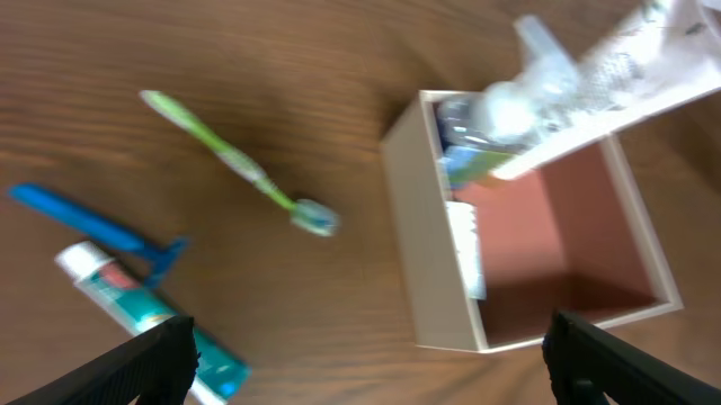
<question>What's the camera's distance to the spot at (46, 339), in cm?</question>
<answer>Approx. 23.5 centimetres</answer>
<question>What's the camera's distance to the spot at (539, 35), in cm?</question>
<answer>Approx. 22.2 centimetres</answer>
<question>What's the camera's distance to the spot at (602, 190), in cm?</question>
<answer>Approx. 33.7 centimetres</answer>
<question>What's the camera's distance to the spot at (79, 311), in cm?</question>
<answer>Approx. 24.5 centimetres</answer>
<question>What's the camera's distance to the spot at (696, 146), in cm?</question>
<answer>Approx. 52.8 centimetres</answer>
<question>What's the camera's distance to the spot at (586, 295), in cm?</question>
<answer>Approx. 36.0 centimetres</answer>
